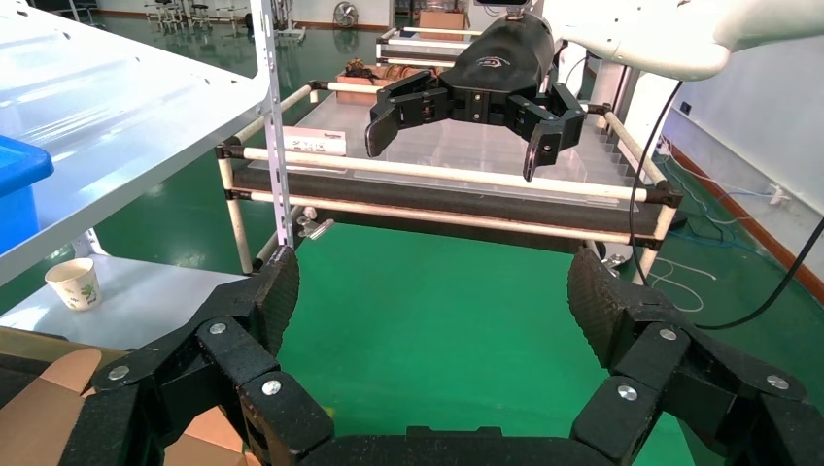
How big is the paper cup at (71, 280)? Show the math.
Real size ≈ 9.4 cm
Edges: (67, 261), (79, 310)
Size in pixels = √((79 − 67)² + (310 − 261)²) = 50 px
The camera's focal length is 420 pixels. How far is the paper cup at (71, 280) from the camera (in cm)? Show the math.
Depth = focal length × real size / size in pixels = 420 × 9.4 / 50 = 79.0 cm
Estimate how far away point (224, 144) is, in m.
1.051
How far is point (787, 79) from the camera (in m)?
2.233
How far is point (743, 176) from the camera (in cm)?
245.8
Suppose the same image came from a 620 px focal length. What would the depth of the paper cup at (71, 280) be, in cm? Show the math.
Depth = focal length × real size / size in pixels = 620 × 9.4 / 50 = 116.6 cm
